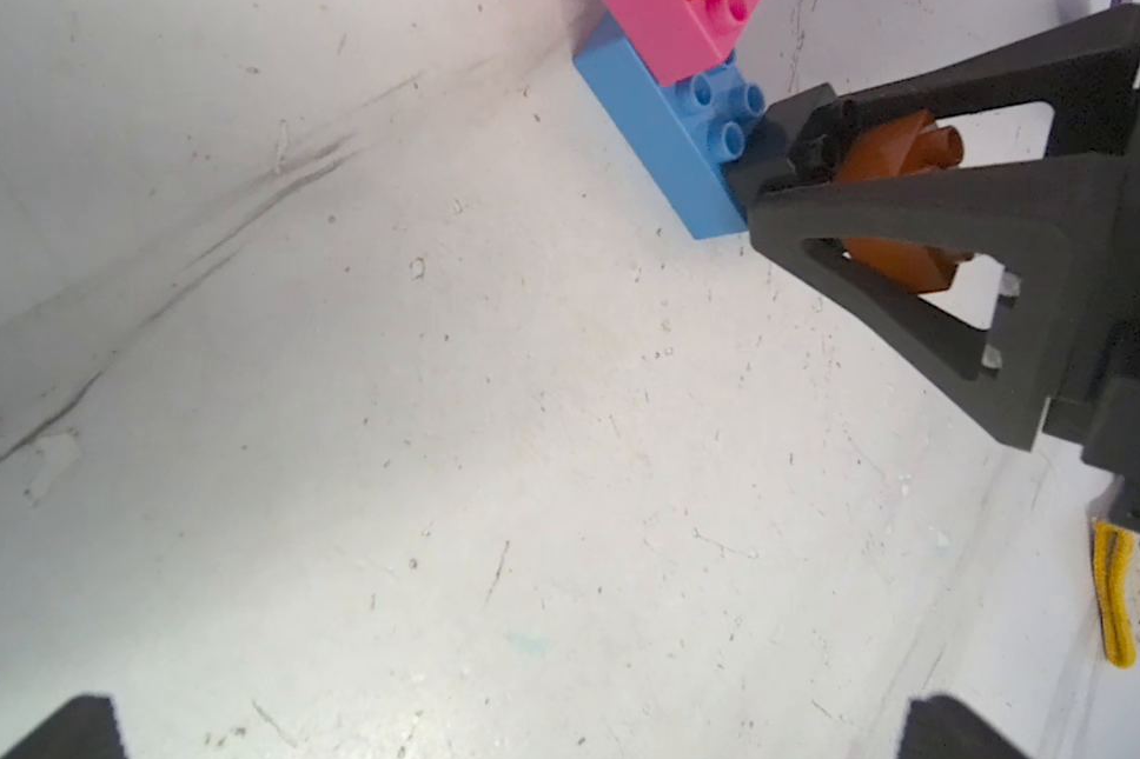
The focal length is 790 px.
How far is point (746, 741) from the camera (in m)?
0.230
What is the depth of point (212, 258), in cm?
14.6
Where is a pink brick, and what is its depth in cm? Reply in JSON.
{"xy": [686, 35], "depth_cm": 18.1}
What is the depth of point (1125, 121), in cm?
19.2
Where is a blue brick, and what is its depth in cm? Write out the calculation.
Position in the image: (686, 124)
Edge pixels: (635, 150), (741, 77)
Size in pixels = √((741 - 635)² + (150 - 77)²) = 129 px
Physical size ≈ 3.4 cm
Depth = focal length · physical size / size in pixels = 790 · 3.4 / 129 = 20.8 cm
